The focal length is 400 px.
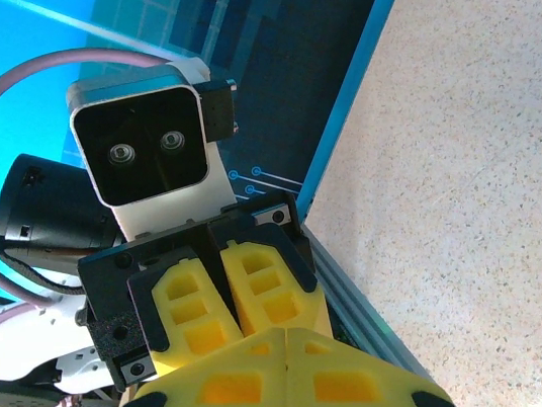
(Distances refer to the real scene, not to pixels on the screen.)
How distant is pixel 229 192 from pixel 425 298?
311 mm

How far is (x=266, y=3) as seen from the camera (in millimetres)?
634

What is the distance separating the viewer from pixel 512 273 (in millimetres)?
328

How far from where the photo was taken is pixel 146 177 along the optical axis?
148 mm

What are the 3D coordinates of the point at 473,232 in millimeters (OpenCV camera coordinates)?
(194, 28, 373)

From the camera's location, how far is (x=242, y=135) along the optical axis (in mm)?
704

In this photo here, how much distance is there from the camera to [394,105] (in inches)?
21.13

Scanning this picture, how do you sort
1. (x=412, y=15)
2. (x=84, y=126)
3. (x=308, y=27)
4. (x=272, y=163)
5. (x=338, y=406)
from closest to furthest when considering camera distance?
(x=338, y=406), (x=84, y=126), (x=412, y=15), (x=308, y=27), (x=272, y=163)

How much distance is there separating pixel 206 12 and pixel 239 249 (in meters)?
0.572

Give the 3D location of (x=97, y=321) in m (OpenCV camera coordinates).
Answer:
(-0.068, 0.046, 0.157)

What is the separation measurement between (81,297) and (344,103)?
1.728 feet

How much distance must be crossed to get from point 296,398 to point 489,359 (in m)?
0.337

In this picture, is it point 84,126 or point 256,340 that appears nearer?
point 256,340

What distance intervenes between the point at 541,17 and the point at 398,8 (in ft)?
0.860

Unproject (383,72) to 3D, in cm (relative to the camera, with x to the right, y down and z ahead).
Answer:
(16.7, -19.4, 58.0)

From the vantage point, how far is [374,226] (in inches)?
20.31

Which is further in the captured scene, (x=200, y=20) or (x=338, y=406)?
(x=200, y=20)

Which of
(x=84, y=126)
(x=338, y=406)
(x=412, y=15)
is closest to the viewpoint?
(x=338, y=406)

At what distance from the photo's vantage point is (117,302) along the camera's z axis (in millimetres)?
157

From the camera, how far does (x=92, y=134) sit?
0.131 meters

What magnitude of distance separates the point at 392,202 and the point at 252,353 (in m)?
0.445

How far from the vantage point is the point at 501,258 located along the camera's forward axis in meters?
0.341

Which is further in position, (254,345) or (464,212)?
(464,212)
